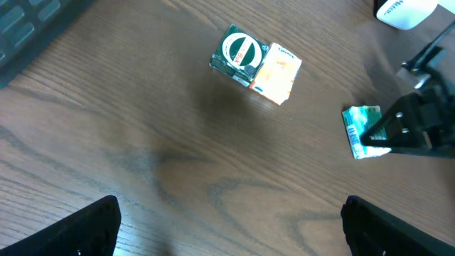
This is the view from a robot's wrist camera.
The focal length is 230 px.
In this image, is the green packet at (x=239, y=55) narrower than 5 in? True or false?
true

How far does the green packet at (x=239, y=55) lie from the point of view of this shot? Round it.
That's 31 cm.

